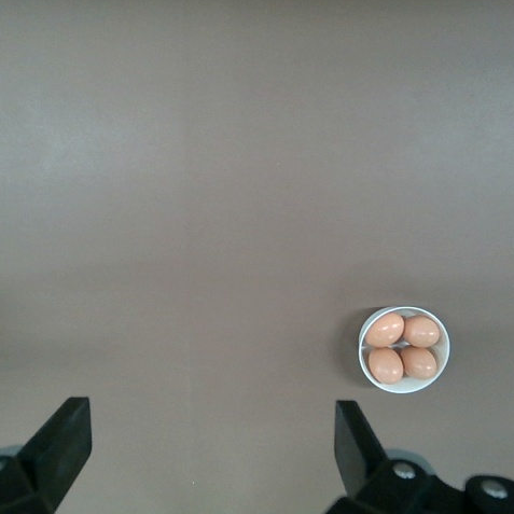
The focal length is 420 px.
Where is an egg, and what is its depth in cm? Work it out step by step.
Position in the image: (386, 330)
Edges: (372, 345), (400, 317)
Apparent size = sqrt((400 - 372)**2 + (345 - 317)**2) = 40 px
Actual size ~ 5.2 cm
Distance = focal length * actual size / apparent size = 420 * 5.2 / 40 = 54.6 cm
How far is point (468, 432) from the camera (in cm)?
60.4
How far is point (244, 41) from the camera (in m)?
0.532
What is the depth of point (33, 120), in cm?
55.0
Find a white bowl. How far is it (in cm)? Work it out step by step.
Position in the image: (407, 385)
Edges: (359, 349), (449, 349)
Apparent size = 449 - 359 = 90 px
Actual size ~ 11.6 cm
Distance = focal length * actual size / apparent size = 420 * 11.6 / 90 = 54.1 cm
